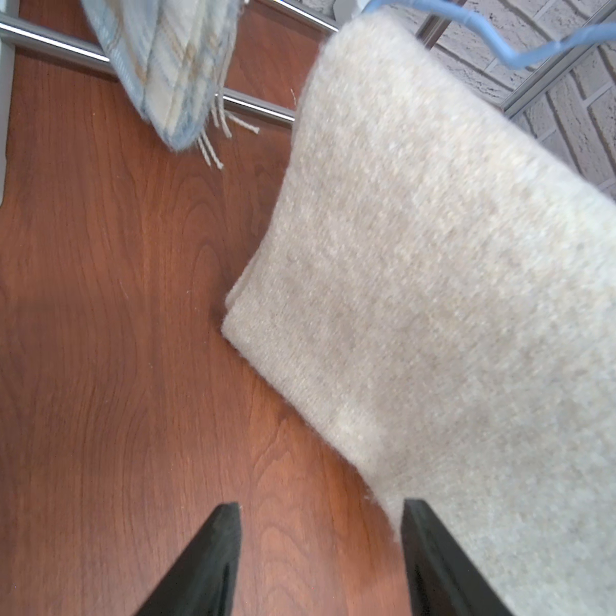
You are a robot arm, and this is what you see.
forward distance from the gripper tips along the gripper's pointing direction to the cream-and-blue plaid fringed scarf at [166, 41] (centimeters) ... 18
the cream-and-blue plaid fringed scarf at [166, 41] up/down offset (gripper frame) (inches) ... up 5
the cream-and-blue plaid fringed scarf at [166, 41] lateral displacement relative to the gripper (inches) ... left 4
